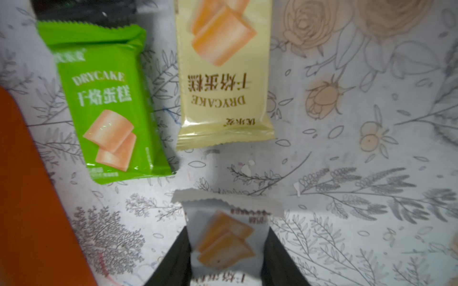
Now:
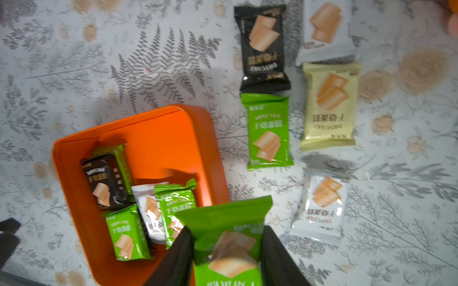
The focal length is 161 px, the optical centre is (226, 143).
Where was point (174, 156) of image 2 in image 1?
out of view
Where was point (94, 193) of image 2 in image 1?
out of view
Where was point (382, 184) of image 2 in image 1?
[318, 201]
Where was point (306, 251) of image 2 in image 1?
out of view
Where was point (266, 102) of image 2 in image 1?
[88, 44]
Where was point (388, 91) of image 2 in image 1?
[336, 32]
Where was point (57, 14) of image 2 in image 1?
out of view
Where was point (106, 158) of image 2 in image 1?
out of view
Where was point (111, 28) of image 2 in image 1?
out of view
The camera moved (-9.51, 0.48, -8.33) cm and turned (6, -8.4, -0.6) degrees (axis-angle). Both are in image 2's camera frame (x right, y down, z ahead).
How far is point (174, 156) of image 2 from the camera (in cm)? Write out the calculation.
Same point in image 1: out of view, so can't triangulate
Depth ~ 21.7 cm
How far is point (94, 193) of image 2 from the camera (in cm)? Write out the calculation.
Same point in image 1: out of view, so can't triangulate
Depth ~ 21.9 cm
